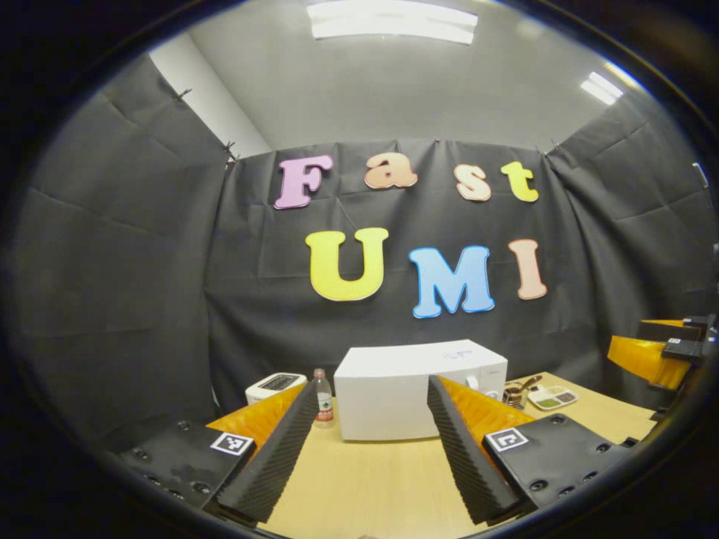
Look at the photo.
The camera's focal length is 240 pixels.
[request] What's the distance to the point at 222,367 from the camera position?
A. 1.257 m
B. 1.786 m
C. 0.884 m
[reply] C
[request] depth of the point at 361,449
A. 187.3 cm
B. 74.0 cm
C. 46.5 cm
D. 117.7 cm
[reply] C
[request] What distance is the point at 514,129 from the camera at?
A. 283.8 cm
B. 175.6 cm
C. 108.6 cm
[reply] B
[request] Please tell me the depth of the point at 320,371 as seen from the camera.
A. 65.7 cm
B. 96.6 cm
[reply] A
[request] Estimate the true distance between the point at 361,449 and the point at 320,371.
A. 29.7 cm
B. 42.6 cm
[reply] A
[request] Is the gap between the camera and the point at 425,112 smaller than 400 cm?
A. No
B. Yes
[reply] B
